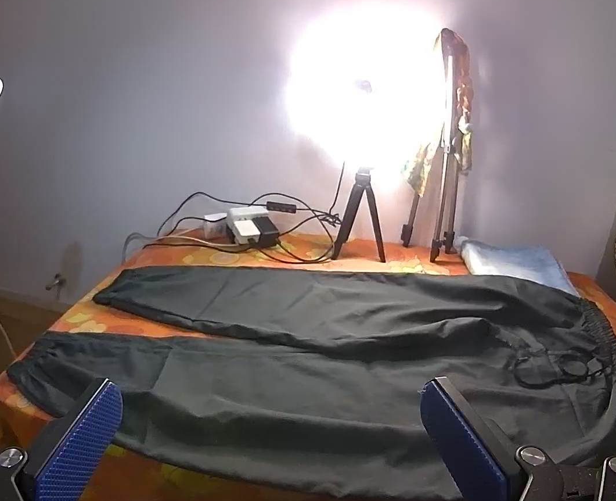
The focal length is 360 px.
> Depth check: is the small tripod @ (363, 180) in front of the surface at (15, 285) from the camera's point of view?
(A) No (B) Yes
(B)
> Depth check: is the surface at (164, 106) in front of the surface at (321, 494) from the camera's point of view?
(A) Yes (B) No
(B)
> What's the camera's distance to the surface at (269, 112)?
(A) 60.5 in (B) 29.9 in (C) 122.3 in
(B)
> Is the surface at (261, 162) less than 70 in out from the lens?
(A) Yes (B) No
(A)
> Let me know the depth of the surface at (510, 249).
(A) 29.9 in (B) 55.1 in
(A)
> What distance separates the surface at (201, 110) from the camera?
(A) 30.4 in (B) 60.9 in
(A)
